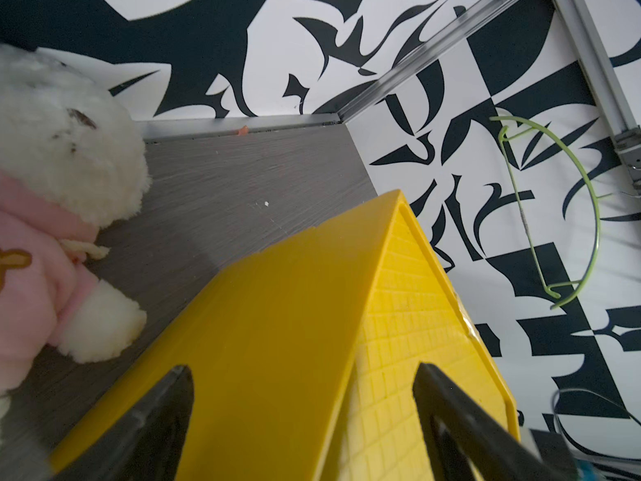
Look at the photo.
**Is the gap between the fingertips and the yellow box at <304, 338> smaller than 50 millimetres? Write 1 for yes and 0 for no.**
1

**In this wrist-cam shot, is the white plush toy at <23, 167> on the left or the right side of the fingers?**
Left.

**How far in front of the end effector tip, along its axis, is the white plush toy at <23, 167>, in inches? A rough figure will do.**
3 inches.

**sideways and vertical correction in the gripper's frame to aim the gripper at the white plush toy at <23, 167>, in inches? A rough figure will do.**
Left: 6 inches, then up: 2 inches.

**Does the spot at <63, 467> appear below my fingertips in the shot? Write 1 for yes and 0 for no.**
1.

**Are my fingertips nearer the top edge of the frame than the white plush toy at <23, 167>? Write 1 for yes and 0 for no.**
0.

